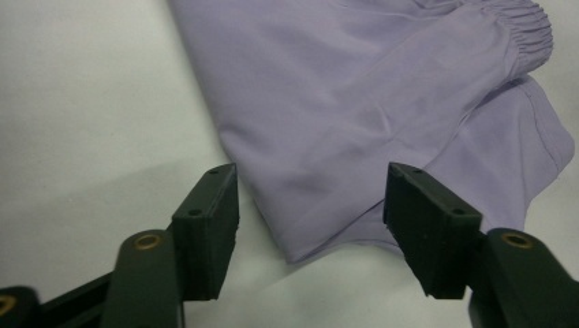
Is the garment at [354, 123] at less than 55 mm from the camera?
No.
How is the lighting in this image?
Rather dim and uneven, with soft shadows.
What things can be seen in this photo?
A piece of purple fabric with a gathered edge lies on a pale surface, with two black gripper fingers in front.
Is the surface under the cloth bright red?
No, it's a pale whitish surface.
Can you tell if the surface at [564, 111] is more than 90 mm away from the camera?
Yes.
